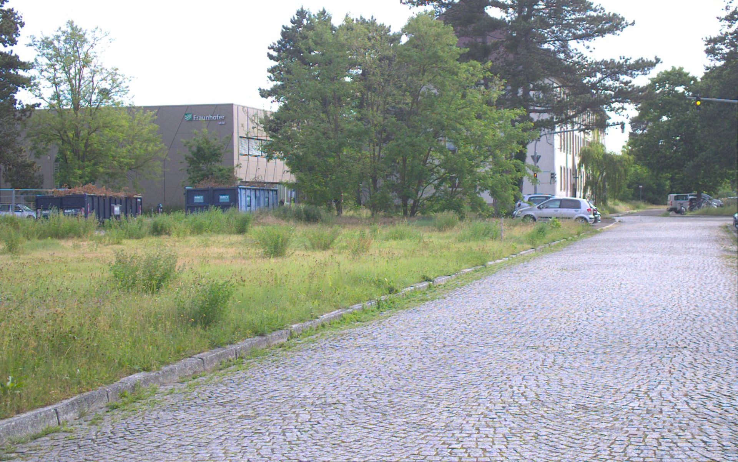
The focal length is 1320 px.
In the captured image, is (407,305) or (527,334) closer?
(527,334)

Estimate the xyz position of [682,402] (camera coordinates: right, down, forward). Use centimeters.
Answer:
(234, 129, 973)

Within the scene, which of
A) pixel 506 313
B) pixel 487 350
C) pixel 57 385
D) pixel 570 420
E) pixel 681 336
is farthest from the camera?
pixel 506 313

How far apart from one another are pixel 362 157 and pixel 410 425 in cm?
5483

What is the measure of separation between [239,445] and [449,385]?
272cm

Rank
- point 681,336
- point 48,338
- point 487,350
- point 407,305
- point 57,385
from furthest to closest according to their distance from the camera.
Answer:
point 407,305 → point 681,336 → point 487,350 → point 48,338 → point 57,385

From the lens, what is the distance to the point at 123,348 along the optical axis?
472 inches

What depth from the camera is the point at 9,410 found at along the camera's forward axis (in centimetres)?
939

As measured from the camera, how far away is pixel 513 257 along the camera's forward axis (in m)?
32.6

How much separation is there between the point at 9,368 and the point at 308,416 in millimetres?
2502

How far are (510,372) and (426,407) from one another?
199 centimetres

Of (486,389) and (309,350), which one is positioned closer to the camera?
(486,389)

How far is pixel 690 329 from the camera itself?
1474cm

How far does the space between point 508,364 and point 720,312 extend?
6109 mm

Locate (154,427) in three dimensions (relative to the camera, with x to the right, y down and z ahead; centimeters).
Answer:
(-146, 137, 908)

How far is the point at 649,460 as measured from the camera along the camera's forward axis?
777 centimetres

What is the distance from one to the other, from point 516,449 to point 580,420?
0.96m

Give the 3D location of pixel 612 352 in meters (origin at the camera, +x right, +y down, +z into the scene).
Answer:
(2.41, 1.22, 12.90)

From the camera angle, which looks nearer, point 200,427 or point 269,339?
point 200,427

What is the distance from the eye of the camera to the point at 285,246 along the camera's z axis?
32.7 metres

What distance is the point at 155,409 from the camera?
10.1 metres

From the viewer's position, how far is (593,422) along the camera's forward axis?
8.95 meters

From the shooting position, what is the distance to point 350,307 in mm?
18105
